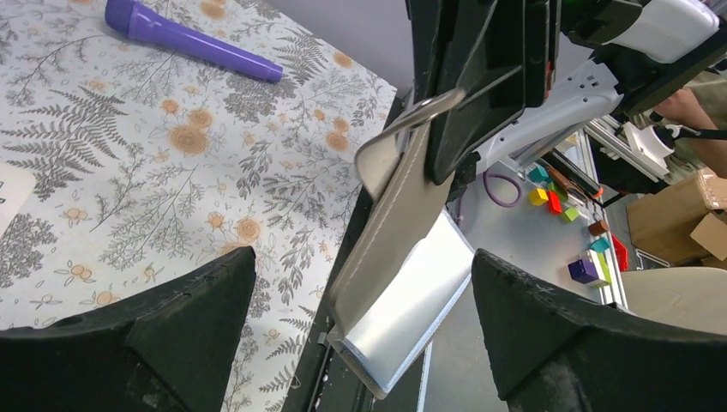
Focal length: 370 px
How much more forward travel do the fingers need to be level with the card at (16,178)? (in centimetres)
16.9 centimetres

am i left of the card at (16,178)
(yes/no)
no

